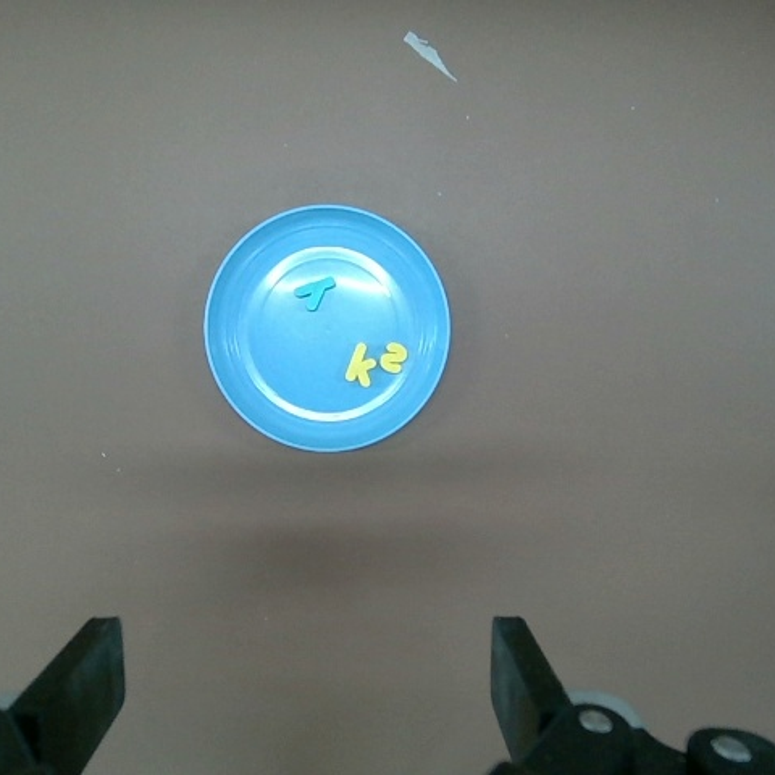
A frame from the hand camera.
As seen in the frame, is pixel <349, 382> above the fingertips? yes
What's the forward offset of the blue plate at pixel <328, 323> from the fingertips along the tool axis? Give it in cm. 36.6 centimetres
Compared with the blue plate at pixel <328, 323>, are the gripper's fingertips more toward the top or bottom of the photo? bottom
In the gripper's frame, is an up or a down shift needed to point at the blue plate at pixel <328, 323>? up
